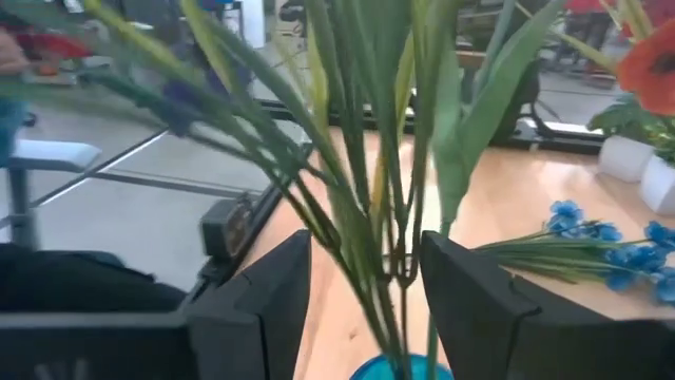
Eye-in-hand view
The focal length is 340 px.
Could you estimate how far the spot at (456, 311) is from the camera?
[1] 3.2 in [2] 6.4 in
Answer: 1
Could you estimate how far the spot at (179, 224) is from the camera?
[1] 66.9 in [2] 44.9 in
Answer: 1
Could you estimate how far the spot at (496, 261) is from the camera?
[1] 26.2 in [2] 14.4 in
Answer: 2
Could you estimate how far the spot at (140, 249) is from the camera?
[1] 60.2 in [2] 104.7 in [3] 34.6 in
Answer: 1
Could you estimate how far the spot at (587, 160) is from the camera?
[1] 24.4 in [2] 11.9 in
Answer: 1
